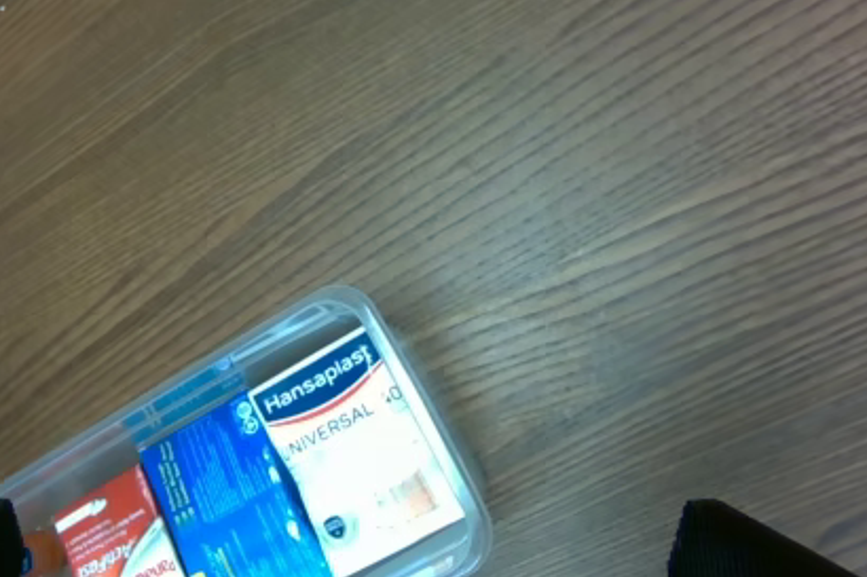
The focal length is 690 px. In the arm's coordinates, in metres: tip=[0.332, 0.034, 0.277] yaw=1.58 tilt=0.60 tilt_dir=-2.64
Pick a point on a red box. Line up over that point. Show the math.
Red box: pixel (115, 535)
Where the gripper would land: (504, 402)
Gap right in the image ≈ -0.220 m
Gap up in the image ≈ -0.080 m
Image right, in the arm's axes = (cos(yaw), sin(yaw)) = (cos(1.58), sin(1.58)) = (-0.009, 1.000)
Image up, in the arm's axes = (-sin(yaw), cos(yaw)) = (-1.000, -0.009)
Move = gap right × image right + gap up × image up = -0.220 × (-0.009, 1.000) + (-0.080) × (-1.000, -0.009) = (0.082, -0.219) m
Goal = tip + move = (0.332, 0.034) + (0.082, -0.219) = (0.414, -0.185) m
Length of the move = √(0.082² + (-0.219)²) = 0.234 m
Lined up before moving (within 0.02 m)? 0.234 ≥ 0.02, so no
